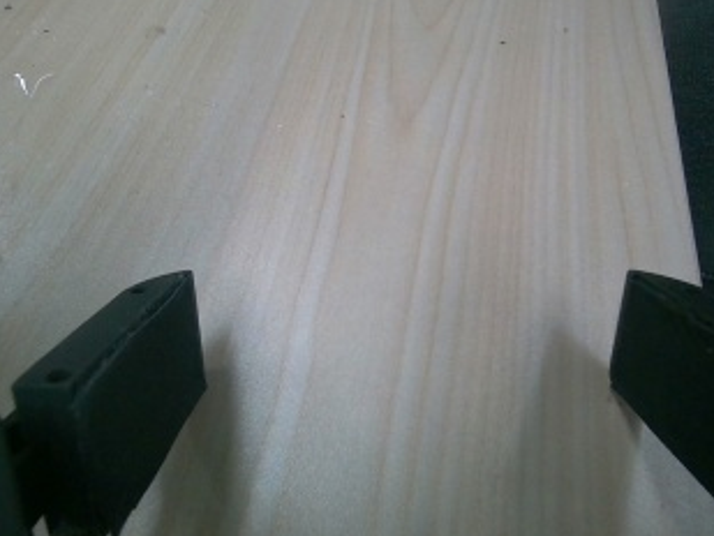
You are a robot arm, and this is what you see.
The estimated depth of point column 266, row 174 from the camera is 127 millimetres.
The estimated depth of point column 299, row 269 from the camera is 114 millimetres.
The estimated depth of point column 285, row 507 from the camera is 91 millimetres.
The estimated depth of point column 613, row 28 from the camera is 154 millimetres.
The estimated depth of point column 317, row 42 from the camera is 150 millimetres.
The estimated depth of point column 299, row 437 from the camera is 97 millimetres.
